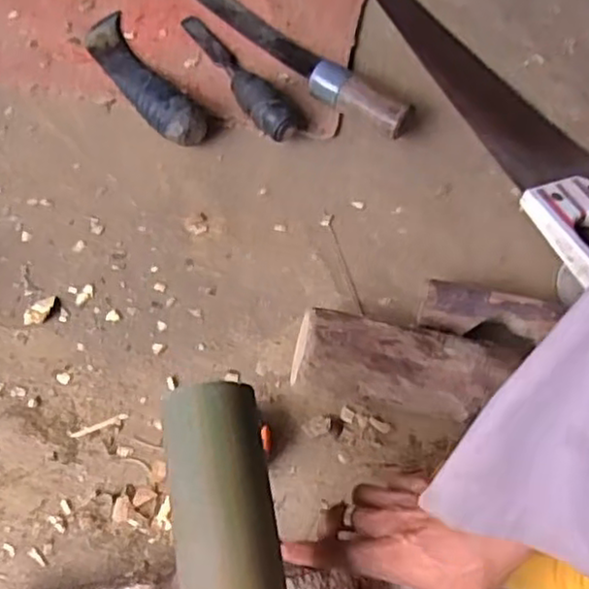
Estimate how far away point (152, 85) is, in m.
0.717
